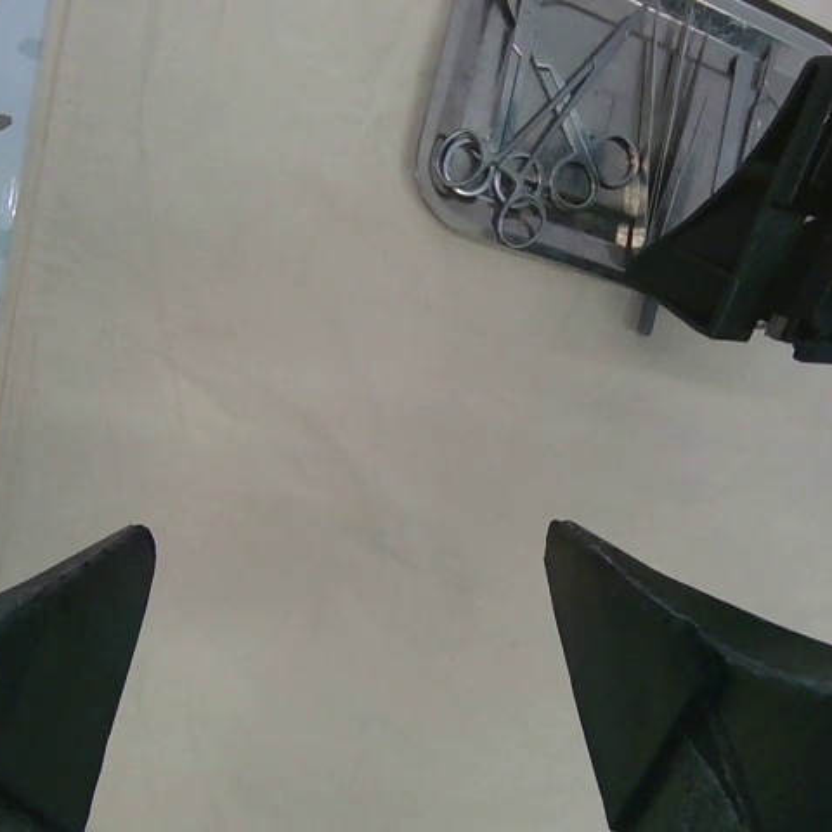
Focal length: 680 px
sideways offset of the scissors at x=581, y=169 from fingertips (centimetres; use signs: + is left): -11
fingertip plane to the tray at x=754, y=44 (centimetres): 31
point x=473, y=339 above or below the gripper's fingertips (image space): above
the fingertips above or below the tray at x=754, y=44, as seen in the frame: below
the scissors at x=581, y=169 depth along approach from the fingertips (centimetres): 25
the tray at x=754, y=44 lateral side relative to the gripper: right
